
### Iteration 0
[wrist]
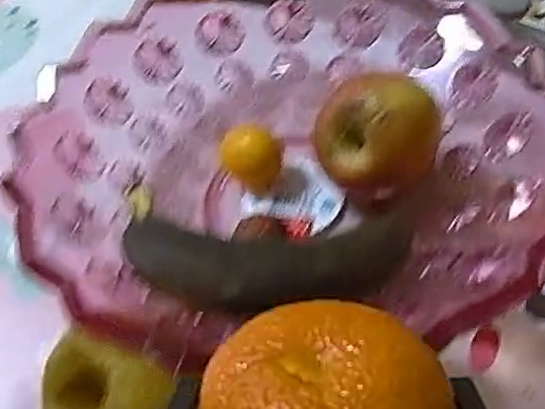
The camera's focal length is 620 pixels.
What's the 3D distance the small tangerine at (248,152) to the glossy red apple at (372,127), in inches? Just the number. 2.7
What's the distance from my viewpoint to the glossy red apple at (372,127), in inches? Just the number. 11.3

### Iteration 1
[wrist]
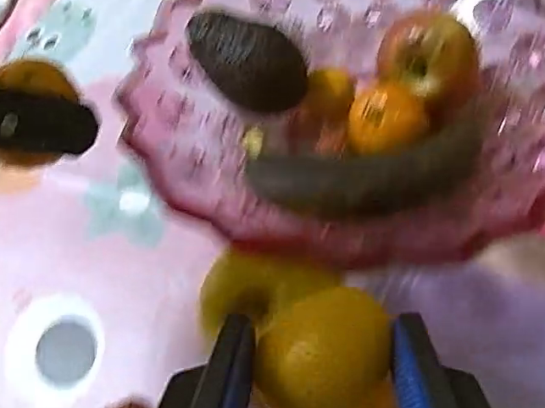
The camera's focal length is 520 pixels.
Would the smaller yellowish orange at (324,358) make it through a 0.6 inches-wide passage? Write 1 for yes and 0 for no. 0
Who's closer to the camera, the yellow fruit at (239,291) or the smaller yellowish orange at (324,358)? smaller yellowish orange
